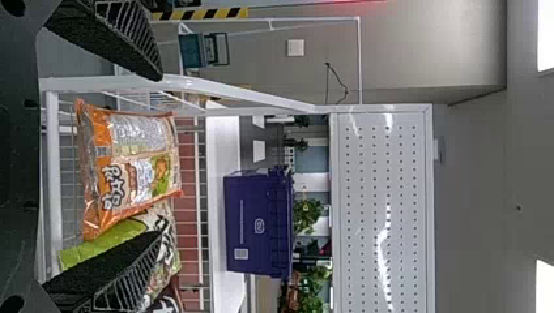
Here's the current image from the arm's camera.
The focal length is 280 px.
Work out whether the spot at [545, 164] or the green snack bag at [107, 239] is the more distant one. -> The spot at [545, 164]
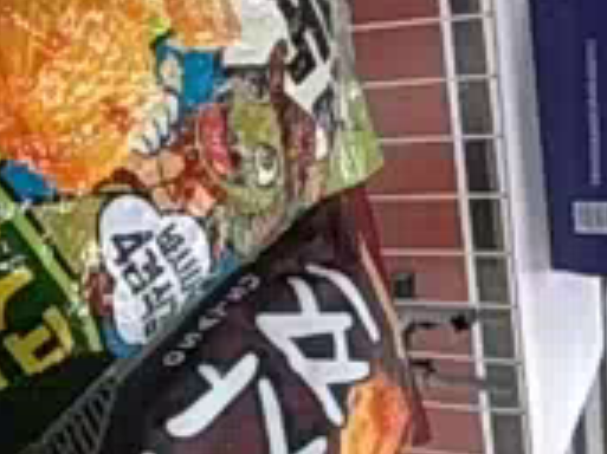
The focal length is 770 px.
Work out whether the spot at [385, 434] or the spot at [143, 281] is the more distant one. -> The spot at [385, 434]
